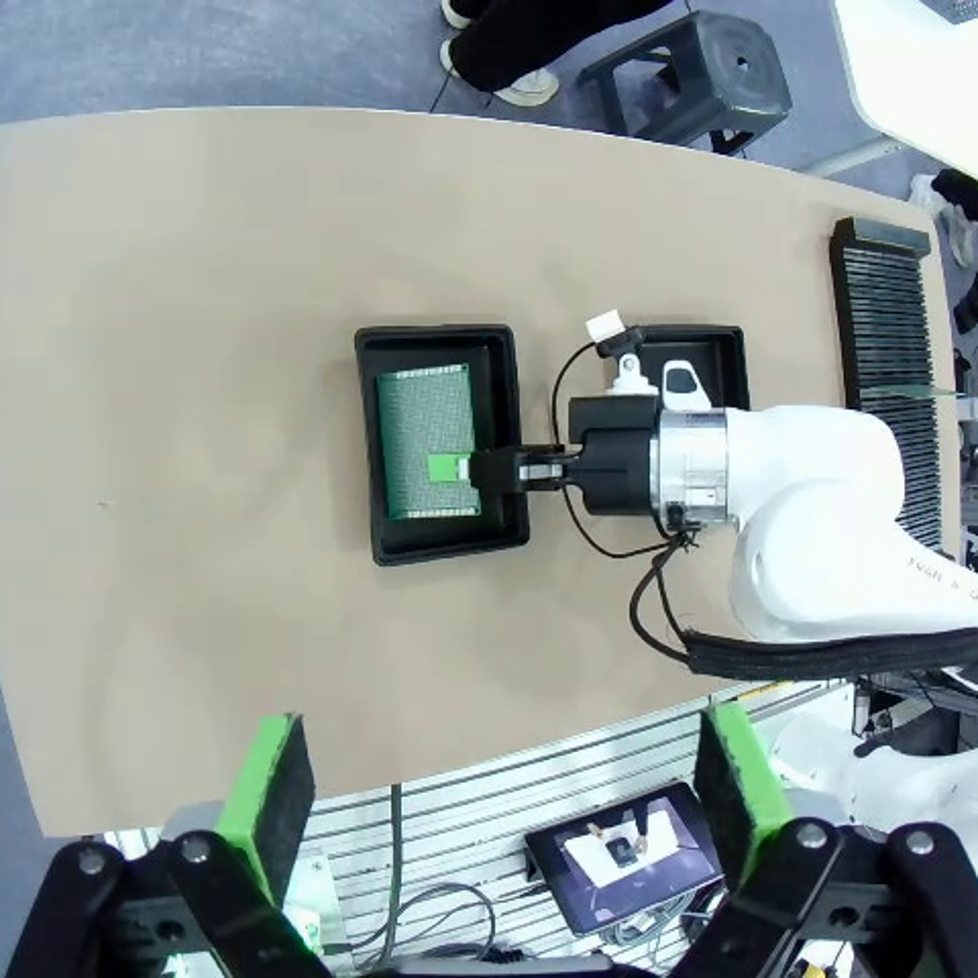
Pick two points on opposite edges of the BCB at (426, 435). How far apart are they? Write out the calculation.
Actual span ≈ 12.5 cm
Edge pixels: (422, 370), (433, 516)
Span in the image = √((433 - 422)² + (516 - 370)²) = 146 px
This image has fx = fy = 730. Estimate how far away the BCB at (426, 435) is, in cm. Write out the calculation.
Distance = focal length × actual span / span in the image = 730 × 12.5 / 146 = 62.5 cm
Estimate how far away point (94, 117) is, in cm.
48.1
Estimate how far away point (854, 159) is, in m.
1.176
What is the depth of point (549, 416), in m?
0.667
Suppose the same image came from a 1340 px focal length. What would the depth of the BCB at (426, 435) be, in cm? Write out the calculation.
Distance = focal length × actual span / span in the image = 1340 × 12.5 / 146 = 114.7 cm
